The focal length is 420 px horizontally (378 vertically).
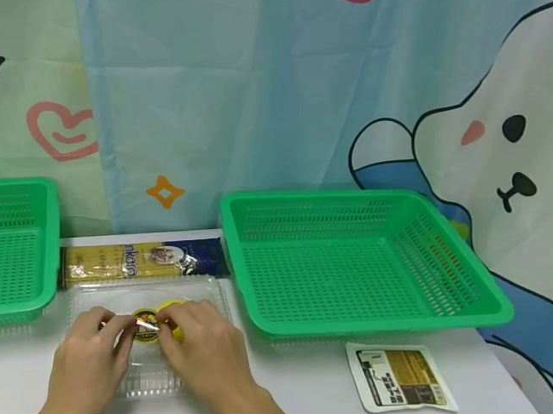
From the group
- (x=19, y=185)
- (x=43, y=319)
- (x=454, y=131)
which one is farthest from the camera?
(x=454, y=131)

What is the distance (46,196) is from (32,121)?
13.0 centimetres

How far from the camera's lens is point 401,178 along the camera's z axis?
76.9 cm

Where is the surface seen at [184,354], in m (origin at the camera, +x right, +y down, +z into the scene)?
(-0.097, 0.177, 0.443)

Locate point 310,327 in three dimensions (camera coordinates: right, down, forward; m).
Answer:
(0.046, 0.196, 0.650)

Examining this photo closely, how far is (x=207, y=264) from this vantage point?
2.147ft

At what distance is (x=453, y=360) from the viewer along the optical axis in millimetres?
668

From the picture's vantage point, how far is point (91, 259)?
0.60 metres

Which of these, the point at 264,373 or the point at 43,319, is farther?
the point at 264,373

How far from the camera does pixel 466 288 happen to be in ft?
2.24

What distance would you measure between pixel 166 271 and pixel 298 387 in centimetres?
24.9

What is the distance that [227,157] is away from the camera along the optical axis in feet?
2.07

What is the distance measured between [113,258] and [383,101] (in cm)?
47.6

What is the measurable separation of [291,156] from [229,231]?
0.17 meters

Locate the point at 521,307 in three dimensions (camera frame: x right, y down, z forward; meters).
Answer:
(0.324, 0.154, 0.695)

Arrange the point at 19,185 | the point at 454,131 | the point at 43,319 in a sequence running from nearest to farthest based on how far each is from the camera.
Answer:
the point at 43,319, the point at 19,185, the point at 454,131

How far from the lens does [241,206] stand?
676 mm

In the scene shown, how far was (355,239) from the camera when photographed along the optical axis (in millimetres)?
800

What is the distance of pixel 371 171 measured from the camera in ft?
2.58

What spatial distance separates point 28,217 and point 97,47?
354 millimetres

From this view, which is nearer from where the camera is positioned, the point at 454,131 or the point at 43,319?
the point at 43,319

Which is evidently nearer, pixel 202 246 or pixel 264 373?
pixel 264 373

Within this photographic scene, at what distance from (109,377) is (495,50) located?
0.60 m
